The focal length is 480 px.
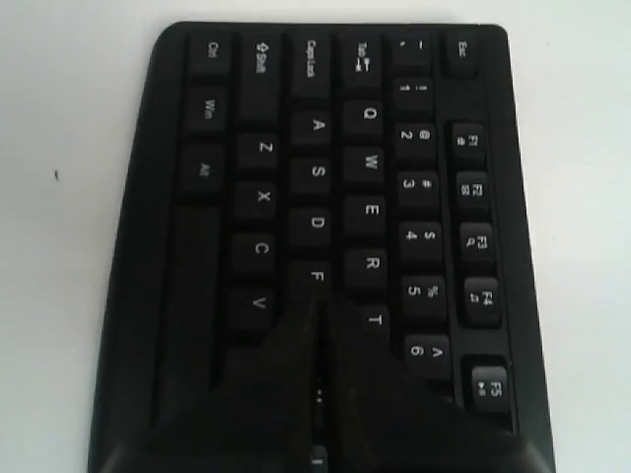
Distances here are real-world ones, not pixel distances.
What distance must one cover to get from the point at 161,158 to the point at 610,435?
0.188 meters

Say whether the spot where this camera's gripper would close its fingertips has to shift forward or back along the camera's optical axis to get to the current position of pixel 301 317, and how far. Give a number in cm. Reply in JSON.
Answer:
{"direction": "back", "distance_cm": 2.1}

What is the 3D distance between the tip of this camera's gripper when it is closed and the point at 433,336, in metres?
0.052

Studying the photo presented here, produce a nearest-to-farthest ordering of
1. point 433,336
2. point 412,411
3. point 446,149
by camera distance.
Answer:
point 412,411 → point 433,336 → point 446,149

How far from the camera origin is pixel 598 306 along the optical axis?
18.5cm

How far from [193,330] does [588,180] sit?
16.3 centimetres

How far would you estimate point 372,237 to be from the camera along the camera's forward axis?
16.7 centimetres

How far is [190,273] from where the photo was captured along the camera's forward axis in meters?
0.163

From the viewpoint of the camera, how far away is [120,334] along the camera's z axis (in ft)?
0.530

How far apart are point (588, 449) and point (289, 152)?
148 millimetres

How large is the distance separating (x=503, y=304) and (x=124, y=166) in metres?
0.148

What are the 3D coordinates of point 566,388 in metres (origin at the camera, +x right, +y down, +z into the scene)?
(0.090, 0.062, 0.176)

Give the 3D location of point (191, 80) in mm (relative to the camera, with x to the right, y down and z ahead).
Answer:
(-46, -51, 184)

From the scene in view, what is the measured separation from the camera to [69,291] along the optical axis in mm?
178

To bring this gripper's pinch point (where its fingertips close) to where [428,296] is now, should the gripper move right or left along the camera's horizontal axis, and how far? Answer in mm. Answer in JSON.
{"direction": "right", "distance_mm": 36}

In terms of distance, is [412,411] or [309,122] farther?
[309,122]

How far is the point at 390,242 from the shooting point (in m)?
0.167

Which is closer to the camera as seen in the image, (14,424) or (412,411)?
(412,411)

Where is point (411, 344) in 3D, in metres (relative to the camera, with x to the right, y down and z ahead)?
(0.031, 0.041, 0.156)

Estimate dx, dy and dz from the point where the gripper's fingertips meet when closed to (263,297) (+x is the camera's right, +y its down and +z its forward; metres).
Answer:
(-0.018, -0.007, 0.040)

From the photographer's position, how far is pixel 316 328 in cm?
9.7

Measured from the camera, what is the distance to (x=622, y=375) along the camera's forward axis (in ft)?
0.586

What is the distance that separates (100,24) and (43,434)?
16.1 centimetres

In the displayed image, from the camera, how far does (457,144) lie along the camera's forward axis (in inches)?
6.86

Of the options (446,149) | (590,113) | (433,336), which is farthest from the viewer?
(590,113)

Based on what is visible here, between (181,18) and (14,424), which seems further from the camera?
(181,18)
